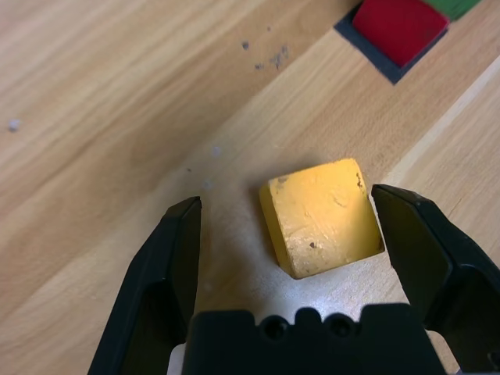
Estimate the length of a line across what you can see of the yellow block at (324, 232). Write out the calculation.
Physical span ≈ 4.0 cm
Opposite edges: (305, 170), (335, 267)
Span in the image = √((335 − 305)² + (267 − 170)²) = 102 px
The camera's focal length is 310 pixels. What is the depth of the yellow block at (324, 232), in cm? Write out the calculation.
Depth = focal length × physical span ÷ span in the image = 310 × 4.0 ÷ 102 = 12.2 cm
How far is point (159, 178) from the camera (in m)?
0.161
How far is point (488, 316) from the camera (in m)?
0.068
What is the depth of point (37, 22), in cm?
17.0
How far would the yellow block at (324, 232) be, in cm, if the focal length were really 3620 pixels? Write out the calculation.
Depth = focal length × physical span ÷ span in the image = 3620 × 4.0 ÷ 102 = 142.0 cm
